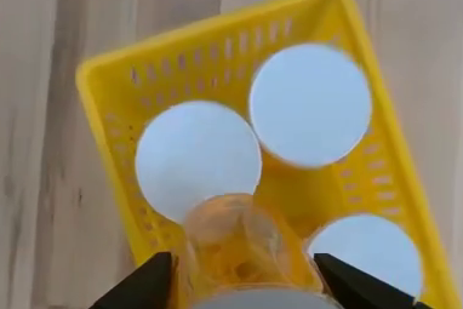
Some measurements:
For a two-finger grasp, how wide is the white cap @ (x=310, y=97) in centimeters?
4.4 centimeters

